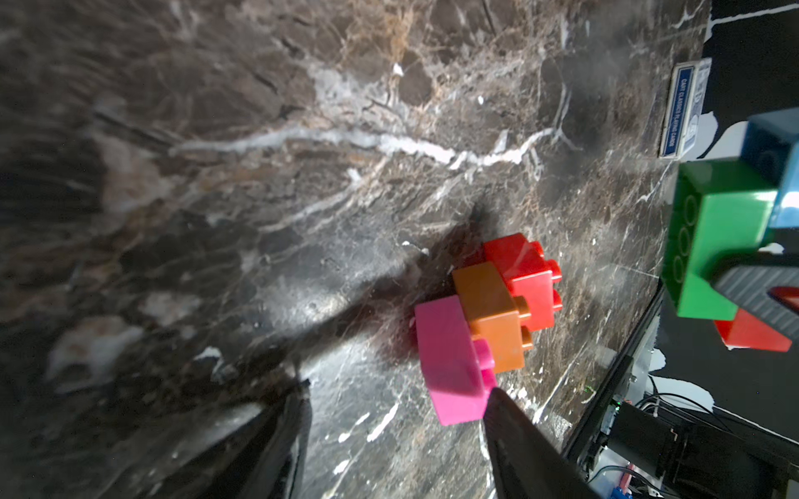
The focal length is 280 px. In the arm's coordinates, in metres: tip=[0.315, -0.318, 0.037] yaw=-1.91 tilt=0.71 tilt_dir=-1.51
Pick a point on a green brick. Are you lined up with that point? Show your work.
Green brick: pixel (722, 194)
Going straight down, the gripper lands at: (361, 369)
Error right in the picture ≈ 0.116 m
Error up in the picture ≈ 0.062 m
Picture right, in the arm's axes = (cos(yaw), sin(yaw)) = (cos(-1.91), sin(-1.91)) = (-0.333, -0.943)
Picture up, in the arm's axes = (-sin(yaw), cos(yaw)) = (0.943, -0.333)
Move = error right · picture right + error up · picture up = 0.116 · (-0.333, -0.943) + 0.062 · (0.943, -0.333) = (0.020, -0.130) m
Target = tip + move = (0.315, -0.318) + (0.020, -0.130) = (0.335, -0.448) m
Length of the move = √(0.020² + (-0.130)²) = 0.132 m
Lined up (within 0.02 m)? 0.132 ≥ 0.02, so no
